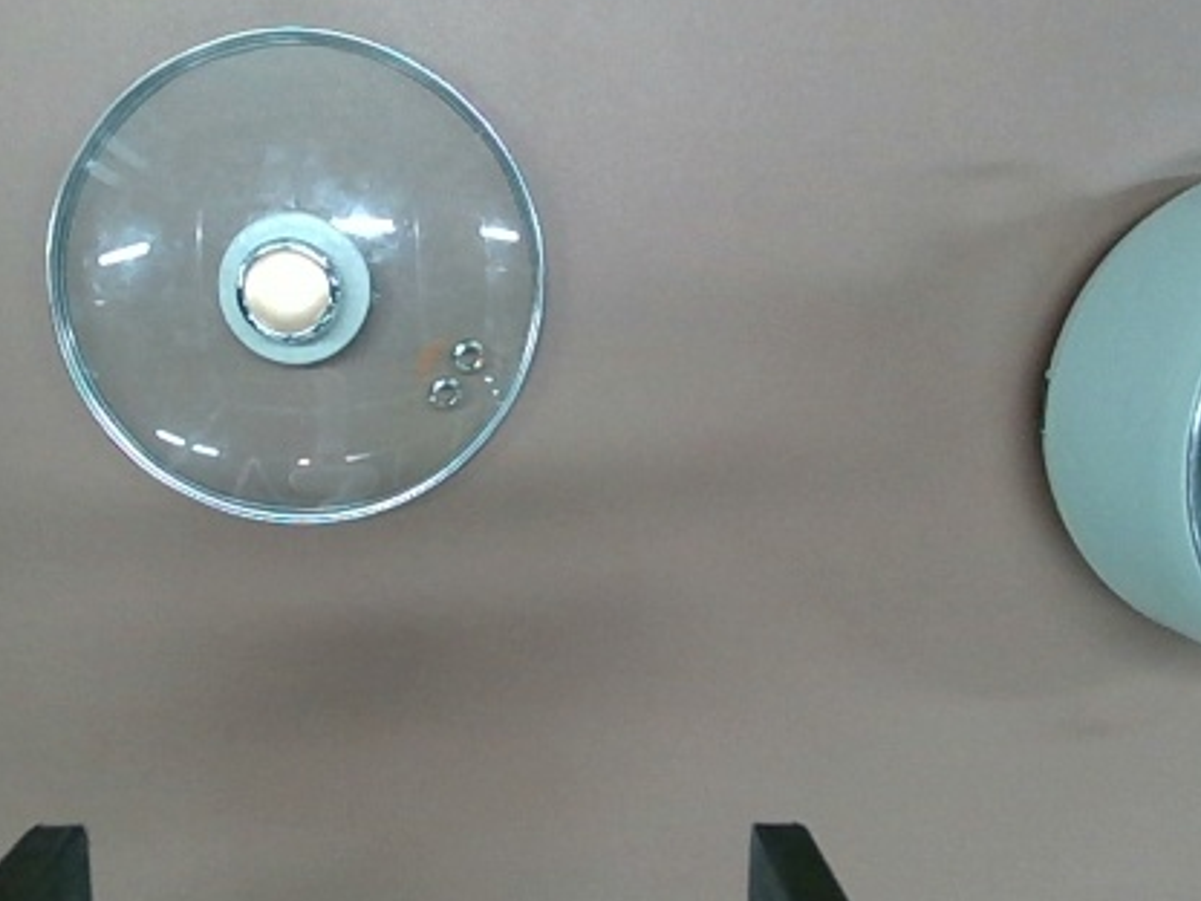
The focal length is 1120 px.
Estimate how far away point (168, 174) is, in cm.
53.6
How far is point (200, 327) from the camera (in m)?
0.549
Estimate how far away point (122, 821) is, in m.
0.590
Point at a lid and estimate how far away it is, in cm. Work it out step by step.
Pixel: (295, 244)
Edges: (50, 275), (541, 275)
Apparent span = 541 − 50 = 491 px
Actual span ≈ 23.7 cm
Depth = focal length × actual span ÷ apparent span = 1120 × 23.7 ÷ 491 = 54.1 cm
